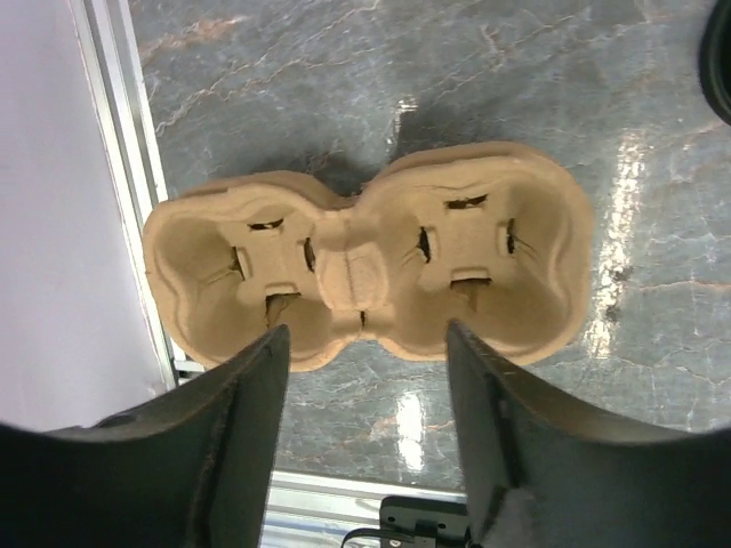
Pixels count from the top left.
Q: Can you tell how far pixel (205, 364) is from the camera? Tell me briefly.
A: The z-distance from the camera to pixel (205, 364) is 24.6 centimeters.
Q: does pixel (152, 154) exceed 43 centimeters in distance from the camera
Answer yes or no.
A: no
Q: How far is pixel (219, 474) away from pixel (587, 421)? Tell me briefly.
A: As the crow flies, pixel (219, 474) to pixel (587, 421) is 6.3 centimeters.
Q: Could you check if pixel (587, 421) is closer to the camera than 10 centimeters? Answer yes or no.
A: yes
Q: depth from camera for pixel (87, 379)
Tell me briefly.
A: From the lens, pixel (87, 379) is about 33.6 centimeters away.
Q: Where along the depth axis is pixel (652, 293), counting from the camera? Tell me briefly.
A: The camera is separated from pixel (652, 293) by 26.2 centimeters.
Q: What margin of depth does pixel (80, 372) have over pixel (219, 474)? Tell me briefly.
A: The front-to-back separation from pixel (219, 474) back to pixel (80, 372) is 25.0 centimeters.
